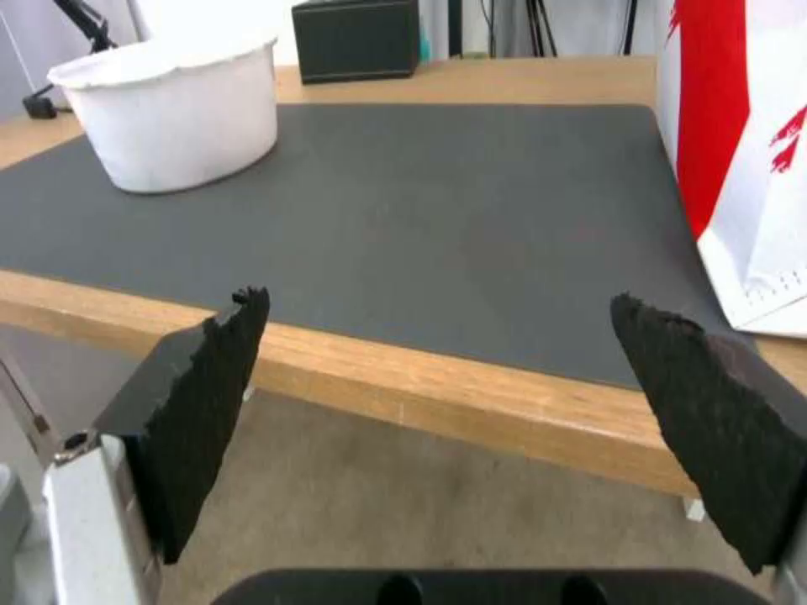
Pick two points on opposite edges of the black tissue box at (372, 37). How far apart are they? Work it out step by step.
Actual span ~ 21.0 cm
Endpoints: (297, 42), (419, 34)
Span in the image = sqrt((419 - 297)**2 + (42 - 34)**2) = 122 px
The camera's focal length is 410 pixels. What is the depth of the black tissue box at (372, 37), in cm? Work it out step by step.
Distance from the camera = focal length * actual span / span in the image = 410 * 21.0 / 122 = 70.6 cm
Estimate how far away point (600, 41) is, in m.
2.264
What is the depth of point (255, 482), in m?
1.161
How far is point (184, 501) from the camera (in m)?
0.085
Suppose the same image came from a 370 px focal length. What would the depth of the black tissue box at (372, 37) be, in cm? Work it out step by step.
Distance from the camera = focal length * actual span / span in the image = 370 * 21.0 / 122 = 63.7 cm
